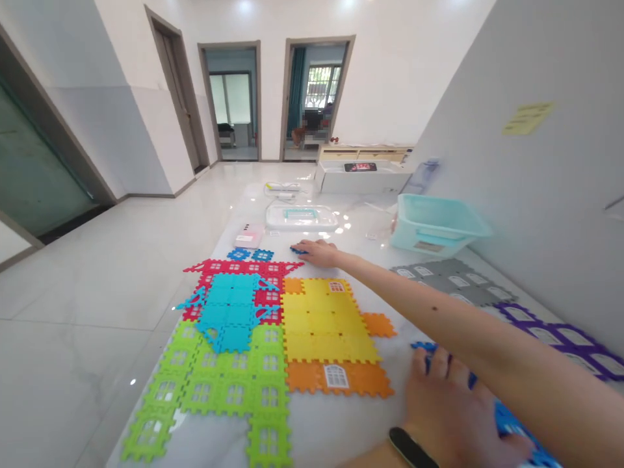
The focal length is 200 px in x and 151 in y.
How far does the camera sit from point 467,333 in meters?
0.269

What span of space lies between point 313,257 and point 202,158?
3.632 meters

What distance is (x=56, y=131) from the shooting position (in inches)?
47.89

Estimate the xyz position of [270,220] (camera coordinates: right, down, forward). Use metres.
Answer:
(-0.144, -0.061, 0.678)

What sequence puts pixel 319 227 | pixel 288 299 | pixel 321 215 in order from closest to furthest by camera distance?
1. pixel 288 299
2. pixel 319 227
3. pixel 321 215

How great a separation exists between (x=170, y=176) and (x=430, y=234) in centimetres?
261.4

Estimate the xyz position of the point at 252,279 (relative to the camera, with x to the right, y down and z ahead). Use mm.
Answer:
(-135, 137, 440)

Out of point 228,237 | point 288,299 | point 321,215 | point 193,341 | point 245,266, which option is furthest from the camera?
point 321,215

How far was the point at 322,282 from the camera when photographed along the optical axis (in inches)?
18.42

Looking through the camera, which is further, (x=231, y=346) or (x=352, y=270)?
(x=352, y=270)

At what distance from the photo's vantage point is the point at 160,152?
1824 millimetres

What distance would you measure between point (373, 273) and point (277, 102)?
156.13 inches

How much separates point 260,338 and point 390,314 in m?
0.254

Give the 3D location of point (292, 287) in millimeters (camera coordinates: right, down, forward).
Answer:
(-43, 153, 442)

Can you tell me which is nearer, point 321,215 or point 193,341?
point 193,341

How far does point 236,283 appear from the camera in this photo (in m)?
0.423

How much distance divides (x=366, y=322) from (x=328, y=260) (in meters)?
0.157

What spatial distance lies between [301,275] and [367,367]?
8.97 inches

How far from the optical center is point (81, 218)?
1878 millimetres

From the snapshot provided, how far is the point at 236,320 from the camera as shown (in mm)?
350

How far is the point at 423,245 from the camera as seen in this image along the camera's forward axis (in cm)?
59.9

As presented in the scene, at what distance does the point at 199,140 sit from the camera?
9.725ft

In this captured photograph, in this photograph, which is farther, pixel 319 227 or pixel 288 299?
pixel 319 227
